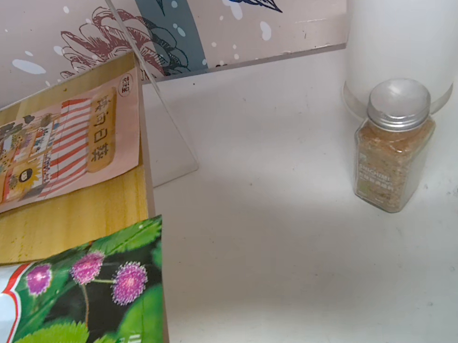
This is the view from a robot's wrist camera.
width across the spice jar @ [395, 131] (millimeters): 56
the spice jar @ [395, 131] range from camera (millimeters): 237
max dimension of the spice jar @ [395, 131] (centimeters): 11.3
